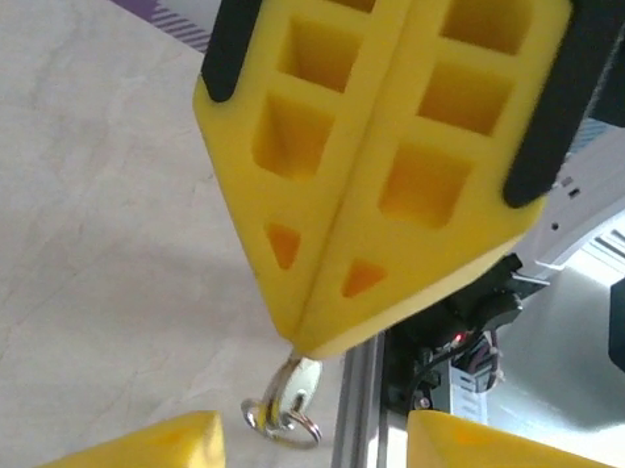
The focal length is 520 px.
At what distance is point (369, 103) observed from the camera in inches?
2.66

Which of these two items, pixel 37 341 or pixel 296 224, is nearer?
pixel 296 224

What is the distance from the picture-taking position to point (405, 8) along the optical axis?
66mm

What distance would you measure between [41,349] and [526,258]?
343 millimetres

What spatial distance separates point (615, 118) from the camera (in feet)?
0.39

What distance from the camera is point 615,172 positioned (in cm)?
34.6

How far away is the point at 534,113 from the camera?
0.211 feet

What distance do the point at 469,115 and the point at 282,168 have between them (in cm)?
2.7

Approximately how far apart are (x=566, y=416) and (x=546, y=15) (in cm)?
59.2

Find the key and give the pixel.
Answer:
[296,391]

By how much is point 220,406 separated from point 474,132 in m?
0.34

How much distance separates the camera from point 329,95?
6.9 cm

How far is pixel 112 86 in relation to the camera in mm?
510

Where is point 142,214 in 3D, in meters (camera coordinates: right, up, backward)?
(-0.144, 0.016, -0.438)

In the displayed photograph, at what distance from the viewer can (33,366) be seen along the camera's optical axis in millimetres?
327

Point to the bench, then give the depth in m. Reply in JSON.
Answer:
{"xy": [55, 257], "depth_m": 0.378}

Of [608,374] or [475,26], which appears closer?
[475,26]

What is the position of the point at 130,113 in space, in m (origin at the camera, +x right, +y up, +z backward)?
(-0.176, 0.117, -0.501)

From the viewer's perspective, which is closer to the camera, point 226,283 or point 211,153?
point 211,153
